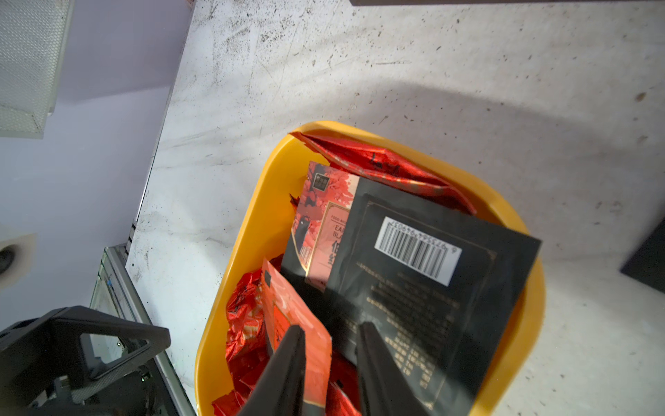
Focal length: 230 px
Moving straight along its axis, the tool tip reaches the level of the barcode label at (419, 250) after 24 millimeters.
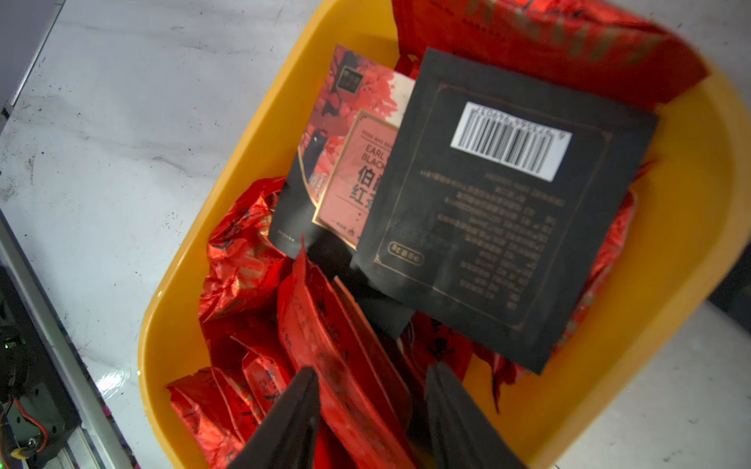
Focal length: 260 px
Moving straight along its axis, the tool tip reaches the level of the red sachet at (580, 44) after 34 millimeters.
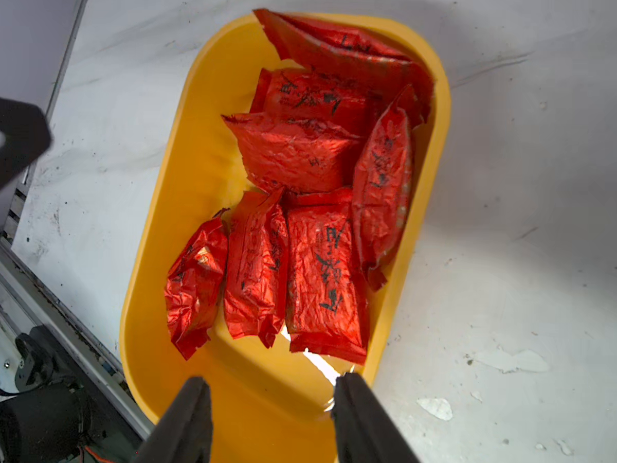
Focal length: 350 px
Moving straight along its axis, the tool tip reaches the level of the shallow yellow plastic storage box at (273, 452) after 58 millimeters.
